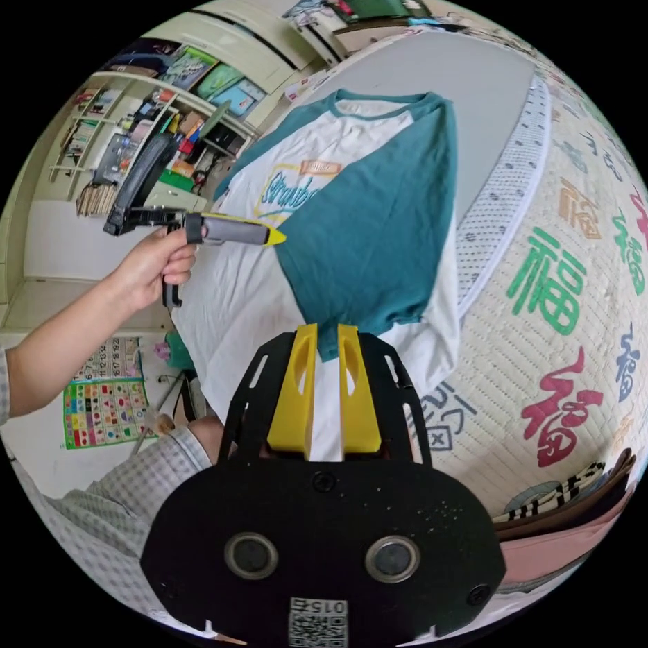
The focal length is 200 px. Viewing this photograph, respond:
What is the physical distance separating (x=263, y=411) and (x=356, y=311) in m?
0.21

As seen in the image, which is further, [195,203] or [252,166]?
[195,203]

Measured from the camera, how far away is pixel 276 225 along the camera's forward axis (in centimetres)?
36.6

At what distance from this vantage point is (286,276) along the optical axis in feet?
1.11

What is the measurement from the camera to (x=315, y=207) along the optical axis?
31.7 cm

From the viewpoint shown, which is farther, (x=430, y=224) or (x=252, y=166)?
(x=252, y=166)

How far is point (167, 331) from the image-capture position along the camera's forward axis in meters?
2.15

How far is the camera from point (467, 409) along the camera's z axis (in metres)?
0.20

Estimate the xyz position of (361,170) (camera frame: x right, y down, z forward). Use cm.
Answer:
(6.1, -26.2, 27.3)

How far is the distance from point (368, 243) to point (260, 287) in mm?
221

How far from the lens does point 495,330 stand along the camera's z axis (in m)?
0.19

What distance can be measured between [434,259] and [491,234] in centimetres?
9.5

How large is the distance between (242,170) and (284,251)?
15.96 inches

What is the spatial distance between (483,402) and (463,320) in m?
0.11

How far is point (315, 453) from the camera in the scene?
1.034 ft

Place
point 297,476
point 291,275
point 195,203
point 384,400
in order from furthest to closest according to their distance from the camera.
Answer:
1. point 195,203
2. point 291,275
3. point 384,400
4. point 297,476

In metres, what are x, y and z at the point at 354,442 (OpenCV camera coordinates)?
(0.010, 0.040, 0.059)

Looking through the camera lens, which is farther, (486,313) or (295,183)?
(295,183)

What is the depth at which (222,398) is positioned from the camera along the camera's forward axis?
1.414ft

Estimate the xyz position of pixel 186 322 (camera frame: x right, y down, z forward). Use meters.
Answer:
(-0.458, -0.011, 0.563)

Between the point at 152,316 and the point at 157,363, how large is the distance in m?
0.94

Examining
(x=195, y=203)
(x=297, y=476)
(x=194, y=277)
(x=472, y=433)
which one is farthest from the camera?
(x=195, y=203)

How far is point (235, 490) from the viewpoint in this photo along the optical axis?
0.04 m
